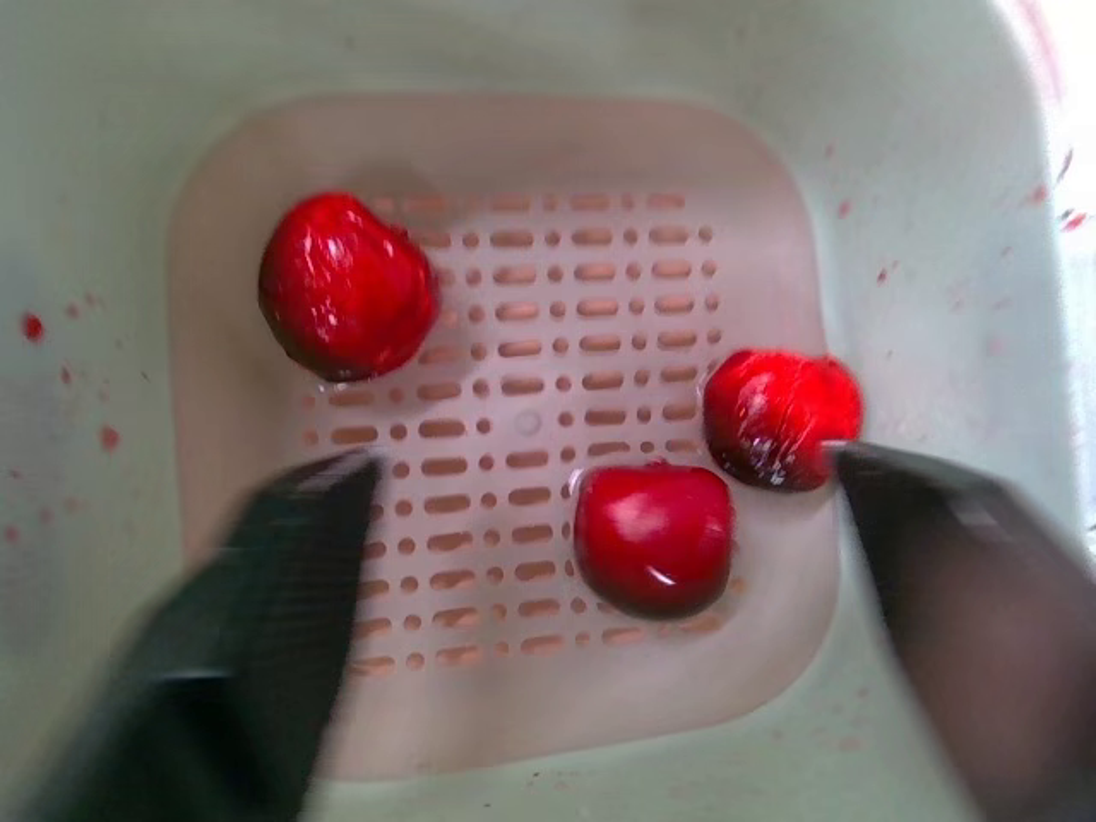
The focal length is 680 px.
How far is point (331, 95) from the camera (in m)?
0.134
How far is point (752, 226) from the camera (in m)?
0.148
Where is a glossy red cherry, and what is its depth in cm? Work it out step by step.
Position in the image: (348, 290)
Edge pixels: (269, 241), (420, 345)
Apparent size = √((420 − 269)² + (345 − 241)²) = 183 px
True size ≈ 3.2 cm
Distance = focal length × true size ÷ apparent size = 680 × 3.2 ÷ 183 = 11.9 cm
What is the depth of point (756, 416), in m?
0.129
